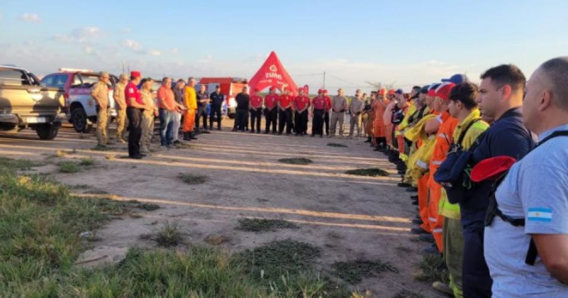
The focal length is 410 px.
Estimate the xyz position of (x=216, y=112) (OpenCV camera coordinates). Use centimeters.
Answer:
(-272, -148, 1656)

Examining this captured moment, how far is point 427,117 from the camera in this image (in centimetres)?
459

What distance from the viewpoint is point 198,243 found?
424 centimetres

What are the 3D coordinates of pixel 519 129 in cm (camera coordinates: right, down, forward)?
(128, -10, 223)

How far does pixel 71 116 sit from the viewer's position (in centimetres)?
1316

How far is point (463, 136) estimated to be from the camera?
3092 mm

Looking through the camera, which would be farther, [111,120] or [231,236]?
[111,120]

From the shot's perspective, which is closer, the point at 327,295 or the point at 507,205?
the point at 507,205

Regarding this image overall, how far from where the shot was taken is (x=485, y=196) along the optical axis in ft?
7.99

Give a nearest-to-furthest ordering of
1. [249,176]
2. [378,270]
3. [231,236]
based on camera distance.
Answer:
1. [378,270]
2. [231,236]
3. [249,176]

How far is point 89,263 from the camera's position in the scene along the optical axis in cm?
360

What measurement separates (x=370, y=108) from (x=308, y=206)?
31.8 feet

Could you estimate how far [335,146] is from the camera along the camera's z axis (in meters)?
13.6

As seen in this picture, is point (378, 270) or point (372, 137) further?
point (372, 137)

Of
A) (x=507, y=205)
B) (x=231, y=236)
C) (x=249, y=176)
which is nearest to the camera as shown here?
(x=507, y=205)

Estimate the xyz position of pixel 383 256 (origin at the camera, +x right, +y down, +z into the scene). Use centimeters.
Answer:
(102, 111, 421)

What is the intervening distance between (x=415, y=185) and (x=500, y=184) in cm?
550

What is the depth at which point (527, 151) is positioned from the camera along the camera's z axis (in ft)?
7.23

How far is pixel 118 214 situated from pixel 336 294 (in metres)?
3.13

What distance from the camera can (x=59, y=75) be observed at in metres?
13.3

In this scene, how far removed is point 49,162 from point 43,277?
5.87 meters

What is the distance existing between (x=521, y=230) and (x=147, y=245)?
3501 mm

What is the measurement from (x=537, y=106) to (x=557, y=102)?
0.20 ft
